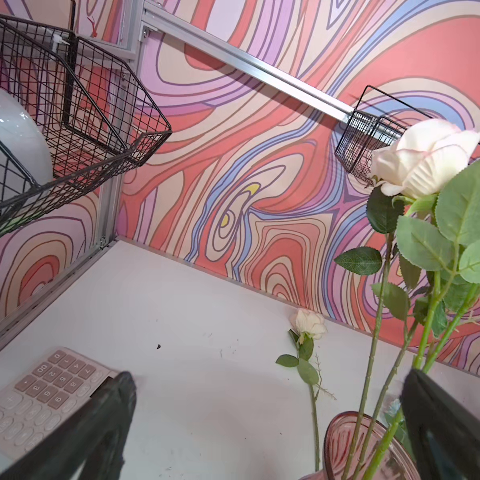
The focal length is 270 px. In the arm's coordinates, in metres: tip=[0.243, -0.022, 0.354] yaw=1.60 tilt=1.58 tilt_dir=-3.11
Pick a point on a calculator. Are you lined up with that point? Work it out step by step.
Calculator: pixel (41, 399)
Spot straight below the gripper: below the image
Error right in the image ≈ -0.161 m
Error up in the image ≈ 0.161 m
Image right, in the arm's axes = (cos(yaw), sin(yaw)) = (cos(1.60), sin(1.60)) = (-0.029, 1.000)
Image up, in the arm's axes = (-sin(yaw), cos(yaw)) = (-1.000, -0.029)
Move = error right × image right + error up × image up = -0.161 × (-0.029, 1.000) + 0.161 × (-1.000, -0.029) = (-0.156, -0.166) m
Goal = tip + move = (0.243, -0.022) + (-0.156, -0.166) = (0.087, -0.188) m
Length of the move = √((-0.156)² + (-0.166)²) = 0.228 m
Lined up (within 0.02 m)? 0.228 ≥ 0.02, so no
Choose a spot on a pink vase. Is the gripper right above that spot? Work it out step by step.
Pink vase: pixel (337, 432)
Spot straight below the gripper: below the image
Error right in the image ≈ 0.135 m
Error up in the image ≈ 0.086 m
Image right, in the arm's axes = (cos(yaw), sin(yaw)) = (cos(1.60), sin(1.60)) = (-0.029, 1.000)
Image up, in the arm's axes = (-sin(yaw), cos(yaw)) = (-1.000, -0.029)
Move = error right × image right + error up × image up = 0.135 × (-0.029, 1.000) + 0.086 × (-1.000, -0.029) = (-0.090, 0.133) m
Goal = tip + move = (0.243, -0.022) + (-0.090, 0.133) = (0.153, 0.111) m
Length of the move = √((-0.090)² + 0.133²) = 0.161 m
Lined up (within 0.02 m)? 0.161 ≥ 0.02, so no
